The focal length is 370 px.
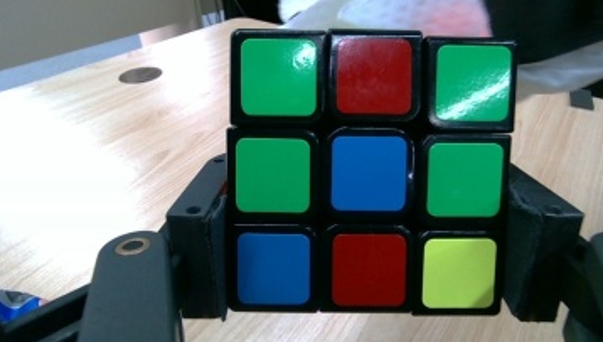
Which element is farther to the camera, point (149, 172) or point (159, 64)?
point (159, 64)

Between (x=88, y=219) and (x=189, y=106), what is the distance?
162 mm

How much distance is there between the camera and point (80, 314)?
0.220 feet

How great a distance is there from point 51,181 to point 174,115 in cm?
11.9

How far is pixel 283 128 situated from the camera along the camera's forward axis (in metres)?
0.08

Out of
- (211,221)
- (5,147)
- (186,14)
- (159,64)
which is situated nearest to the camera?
(211,221)

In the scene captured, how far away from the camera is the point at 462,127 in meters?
0.07

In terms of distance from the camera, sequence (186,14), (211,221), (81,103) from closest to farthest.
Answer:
(211,221)
(81,103)
(186,14)

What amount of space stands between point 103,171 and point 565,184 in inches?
13.90

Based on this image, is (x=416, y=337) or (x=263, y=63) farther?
(x=416, y=337)

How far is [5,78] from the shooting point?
1346 millimetres

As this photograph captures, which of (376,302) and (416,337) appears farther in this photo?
(416,337)

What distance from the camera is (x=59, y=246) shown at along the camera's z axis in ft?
0.76

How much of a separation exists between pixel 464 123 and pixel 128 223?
23.0 cm

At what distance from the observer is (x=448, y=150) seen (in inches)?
2.92

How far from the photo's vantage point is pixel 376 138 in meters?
0.07

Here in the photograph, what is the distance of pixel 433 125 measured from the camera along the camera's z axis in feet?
0.24

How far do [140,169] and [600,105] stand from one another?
44.4 centimetres

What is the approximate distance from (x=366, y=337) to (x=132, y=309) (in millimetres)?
148

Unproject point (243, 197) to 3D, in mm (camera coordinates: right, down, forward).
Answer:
(-12, 6, 78)

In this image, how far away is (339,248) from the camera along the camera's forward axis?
3.04 inches

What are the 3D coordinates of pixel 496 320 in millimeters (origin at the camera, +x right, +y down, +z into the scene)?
(99, 76, 181)

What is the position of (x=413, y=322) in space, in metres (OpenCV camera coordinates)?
(0.057, 0.077, 0.182)
